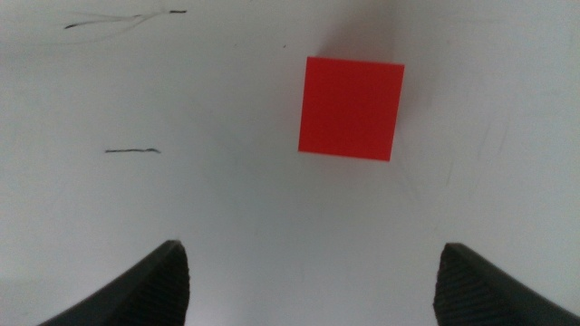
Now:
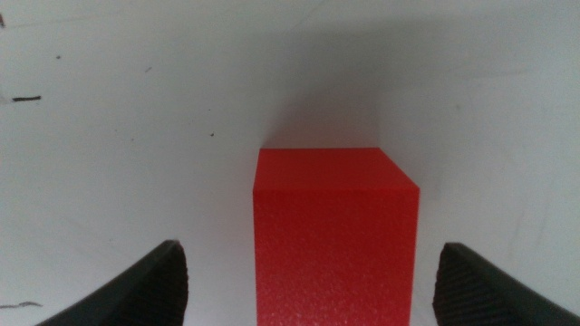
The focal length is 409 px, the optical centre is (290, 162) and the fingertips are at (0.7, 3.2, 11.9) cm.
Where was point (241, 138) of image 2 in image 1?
[302, 50]
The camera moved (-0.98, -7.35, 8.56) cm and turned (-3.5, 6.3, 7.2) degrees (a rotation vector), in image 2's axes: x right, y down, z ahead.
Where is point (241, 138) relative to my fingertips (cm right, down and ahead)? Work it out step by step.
Match in image 1: (302, 50)
Lens distortion: small
Without the rotation = (302, 50) rotated by (3.5, -6.3, -7.2) degrees = (241, 24)
Shift in y = 24 - 138 = -114 px
Pixels from centre = 24 - 162 = -138 px
Depth = (focal length · move down - pixels from centre · move ahead) / shift = (409 · (-7.35) - (-138) · 8.56) / (-114) = (-3006.15 - (-1181.28)) / (-114) = -1824.87 / (-114) = 16.0 cm
Right of the camera = (x - centre x) · depth / focal length = (241 - 290) · 16.0 / 409 = -1.9 cm
Down from the camera = (y - centre y) · depth / focal length = (138 - 162) · 16.0 / 409 = -0.9 cm
From the fingertips = (right, down, depth) - fingertips = (-1.9, -0.9, 16.0) - (0.7, 3.2, 11.9) = (-2.6, -4.1, 4.1) cm
If I closed now, would that point be between the fingertips? no
